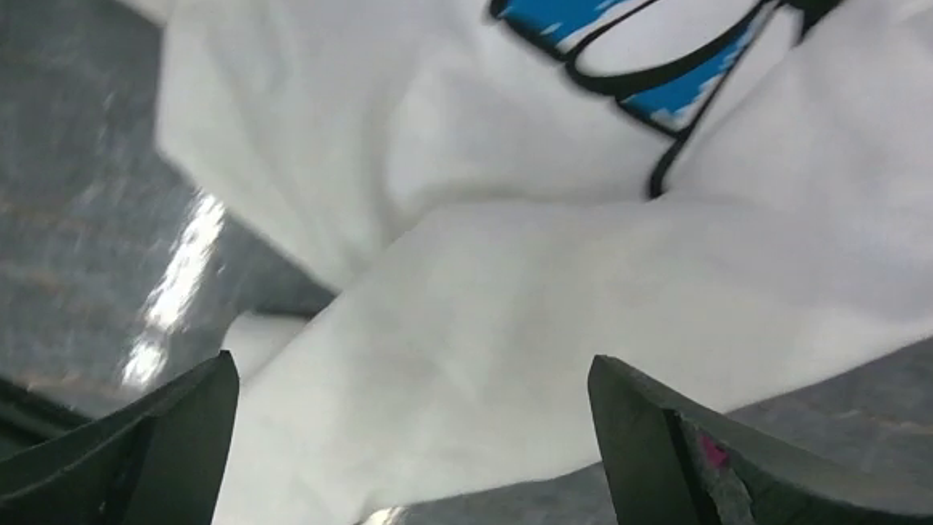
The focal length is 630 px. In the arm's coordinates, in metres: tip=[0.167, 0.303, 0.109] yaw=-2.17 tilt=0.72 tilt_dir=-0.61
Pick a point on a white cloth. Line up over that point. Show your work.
White cloth: pixel (386, 129)
Spot straight below the gripper: (413, 312)
Error right in the image ~ -0.010 m
Error up in the image ~ 0.067 m
Image right, in the arm's axes = (cos(yaw), sin(yaw)) = (cos(-2.17), sin(-2.17)) = (-0.564, -0.826)
Image up, in the arm's axes = (-sin(yaw), cos(yaw)) = (0.826, -0.564)
Move = error right * image right + error up * image up = -0.010 * (-0.564, -0.826) + 0.067 * (0.826, -0.564) = (0.061, -0.030) m
Target = tip + move = (0.167, 0.303) + (0.061, -0.030) = (0.228, 0.273) m
Distance to move = sqrt(0.061**2 + (-0.030)**2) = 0.068 m
Lined up already (within 0.02 m)? 0.068 >= 0.02, so no
